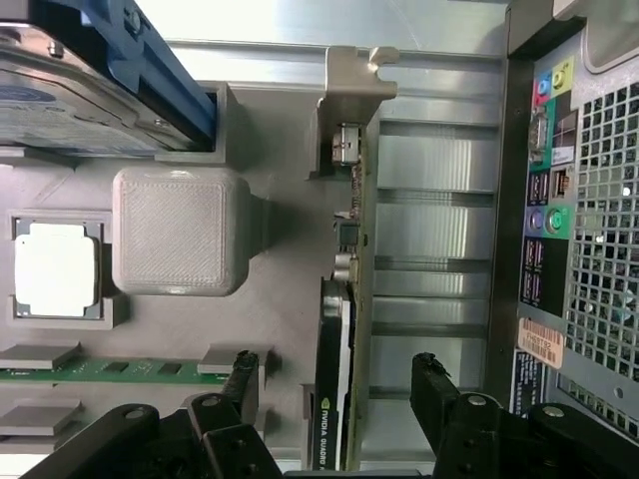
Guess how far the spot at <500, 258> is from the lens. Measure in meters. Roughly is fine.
Somewhere near 0.22 m.
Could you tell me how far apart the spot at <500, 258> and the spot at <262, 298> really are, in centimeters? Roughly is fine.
It comes to 14 cm.
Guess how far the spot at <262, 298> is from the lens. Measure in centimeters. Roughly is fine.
Somewhere near 23 cm.
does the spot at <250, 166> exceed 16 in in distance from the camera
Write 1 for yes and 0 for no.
0
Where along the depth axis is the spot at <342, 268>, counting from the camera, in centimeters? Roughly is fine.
Depth: 16 cm.
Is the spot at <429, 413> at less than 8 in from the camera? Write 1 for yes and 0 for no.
1
